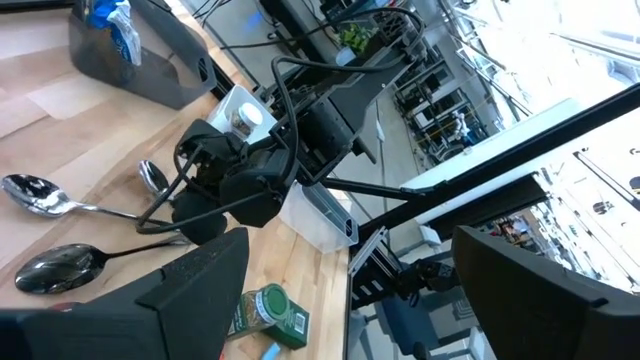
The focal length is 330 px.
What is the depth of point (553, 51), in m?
4.09
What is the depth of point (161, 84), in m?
0.51
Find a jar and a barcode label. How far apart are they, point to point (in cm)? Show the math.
Jar: at (245, 119), depth ≈ 54.7 cm
Barcode label: at (301, 320), depth ≈ 52.1 cm
Offset in the image plane ≈ 34.3 cm
Depth offset = 54.7 - 52.1 = 2.6 cm
Straight-line distance = sqrt(offset in the image plane^2 + depth offset^2) = sqrt(34.3^2 + 2.6^2) = 34.4 cm
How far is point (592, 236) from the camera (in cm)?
392.4
